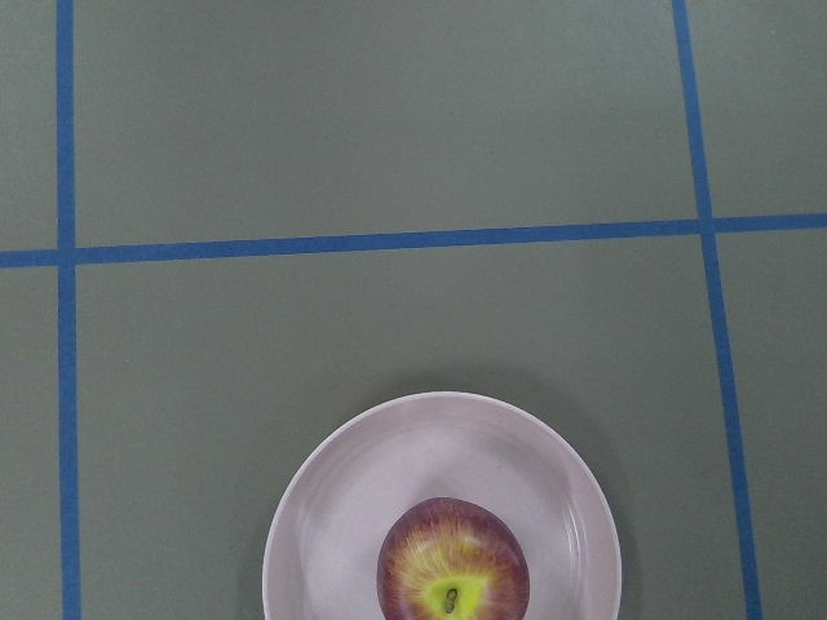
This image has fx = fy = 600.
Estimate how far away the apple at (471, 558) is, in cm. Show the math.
Real size ≈ 7.2 cm
Opposite edges: (379, 558), (523, 558)
Size in pixels = 523 − 379 = 144 px
Depth = focal length × real size ÷ size in pixels = 600 × 7.2 ÷ 144 = 30.0 cm
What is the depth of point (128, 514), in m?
0.346
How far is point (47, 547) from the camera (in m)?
0.340
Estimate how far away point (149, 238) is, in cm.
36.3
